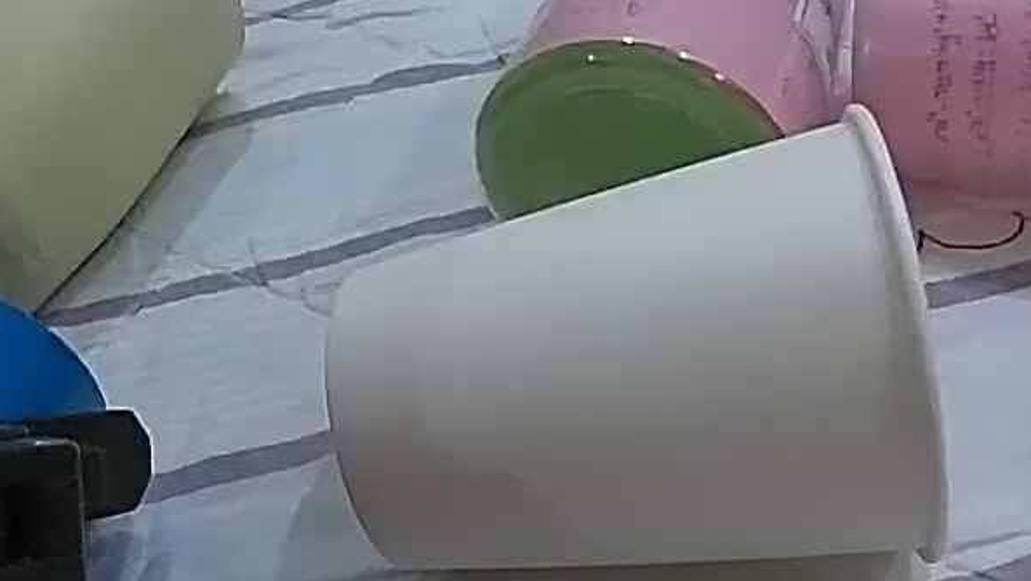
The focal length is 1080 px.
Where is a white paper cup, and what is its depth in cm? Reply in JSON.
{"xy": [687, 362], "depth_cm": 14.2}
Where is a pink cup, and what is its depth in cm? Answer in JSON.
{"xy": [1005, 72], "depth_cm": 20.7}
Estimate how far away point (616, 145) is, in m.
0.196
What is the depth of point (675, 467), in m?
0.146
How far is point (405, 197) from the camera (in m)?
0.260
